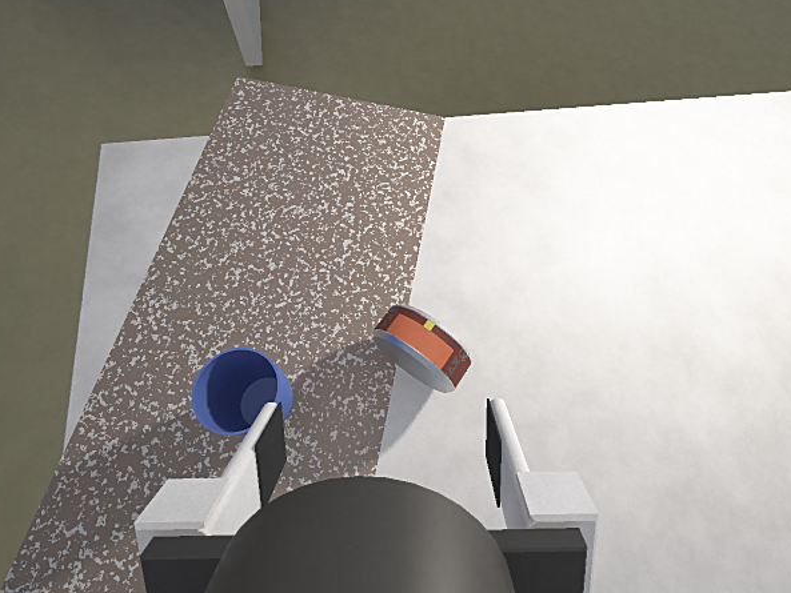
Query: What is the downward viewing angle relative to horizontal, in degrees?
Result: 71°.
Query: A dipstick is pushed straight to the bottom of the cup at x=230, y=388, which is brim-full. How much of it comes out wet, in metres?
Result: 0.09 m.
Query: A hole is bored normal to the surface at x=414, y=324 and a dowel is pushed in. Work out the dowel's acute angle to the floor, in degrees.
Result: 71°.
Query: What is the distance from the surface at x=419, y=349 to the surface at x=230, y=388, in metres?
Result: 0.16 m.
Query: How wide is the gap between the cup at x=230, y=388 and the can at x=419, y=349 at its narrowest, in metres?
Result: 0.08 m.
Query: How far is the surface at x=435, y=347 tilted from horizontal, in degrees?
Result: 14°.
